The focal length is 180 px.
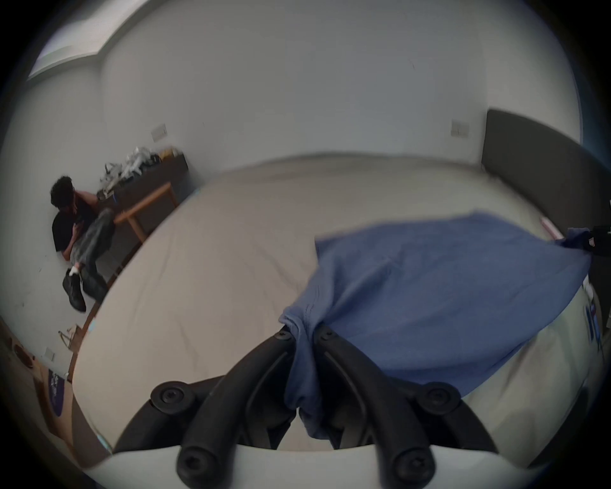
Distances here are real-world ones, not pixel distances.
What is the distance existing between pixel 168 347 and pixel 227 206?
548 millimetres

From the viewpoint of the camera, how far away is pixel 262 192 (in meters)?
0.717

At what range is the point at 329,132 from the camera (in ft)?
3.152

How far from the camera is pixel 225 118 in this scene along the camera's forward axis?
0.906 meters

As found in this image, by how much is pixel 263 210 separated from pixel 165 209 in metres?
0.828

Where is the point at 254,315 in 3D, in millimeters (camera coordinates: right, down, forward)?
(-91, 124, 294)

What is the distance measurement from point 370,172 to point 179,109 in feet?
4.427

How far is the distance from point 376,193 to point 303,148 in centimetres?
67.6

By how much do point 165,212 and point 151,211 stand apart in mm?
112

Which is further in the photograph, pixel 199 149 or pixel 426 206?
pixel 199 149

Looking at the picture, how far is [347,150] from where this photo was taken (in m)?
1.021

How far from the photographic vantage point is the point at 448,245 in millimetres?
296

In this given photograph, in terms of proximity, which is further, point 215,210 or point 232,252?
point 215,210

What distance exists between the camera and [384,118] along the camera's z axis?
856mm

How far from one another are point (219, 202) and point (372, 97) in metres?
1.029

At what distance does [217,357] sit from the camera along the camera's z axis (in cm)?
23.5

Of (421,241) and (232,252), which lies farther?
(232,252)

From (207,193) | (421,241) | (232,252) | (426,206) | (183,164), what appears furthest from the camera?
(183,164)

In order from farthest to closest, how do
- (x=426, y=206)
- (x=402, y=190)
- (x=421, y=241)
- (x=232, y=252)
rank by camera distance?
(x=402, y=190) > (x=426, y=206) > (x=232, y=252) > (x=421, y=241)

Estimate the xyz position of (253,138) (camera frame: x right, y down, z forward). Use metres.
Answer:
(-0.337, -0.688, 1.005)

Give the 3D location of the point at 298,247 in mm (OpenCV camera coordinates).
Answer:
(-16, 5, 421)

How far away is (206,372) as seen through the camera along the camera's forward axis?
21.4 cm

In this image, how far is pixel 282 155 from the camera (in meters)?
1.076
